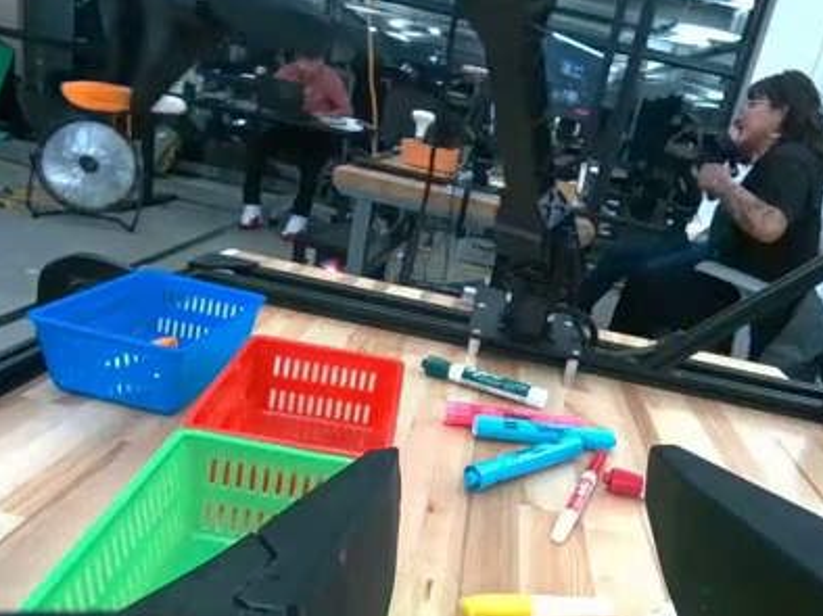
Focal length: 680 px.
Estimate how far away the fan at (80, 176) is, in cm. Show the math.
Actual span ≈ 49.4 cm
Edges: (61, 204), (114, 129)
Span in pixels = √((114 − 61)² + (204 − 129)²) = 92 px
Distance = focal length × actual span ÷ span in pixels = 680 × 49.4 ÷ 92 = 365.1 cm
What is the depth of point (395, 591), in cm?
35.8
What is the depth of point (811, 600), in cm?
6.5
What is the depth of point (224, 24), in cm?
35.9
